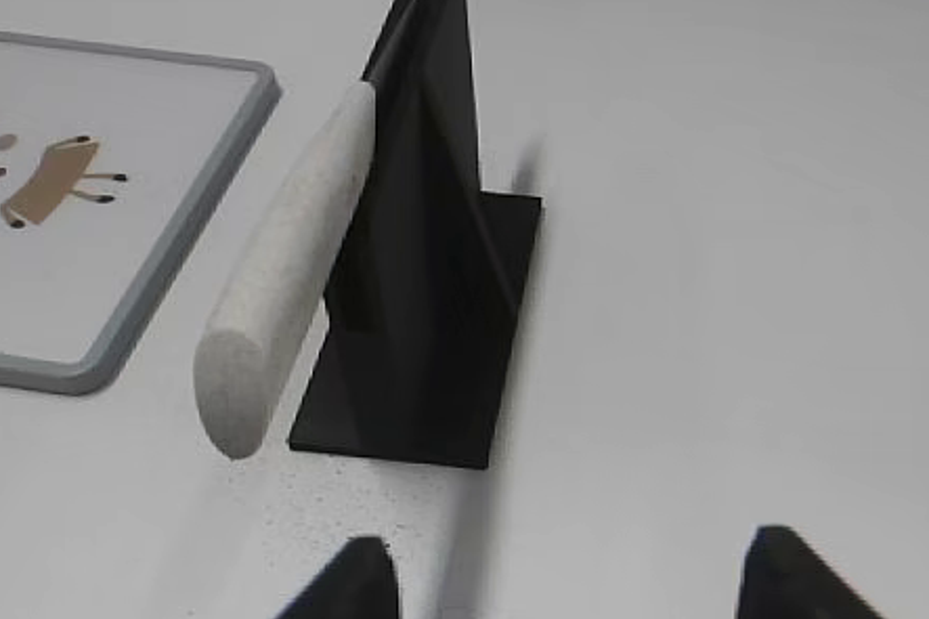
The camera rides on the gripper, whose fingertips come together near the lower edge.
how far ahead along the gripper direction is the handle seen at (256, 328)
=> 13.4 centimeters.
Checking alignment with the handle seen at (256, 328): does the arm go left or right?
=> Left.
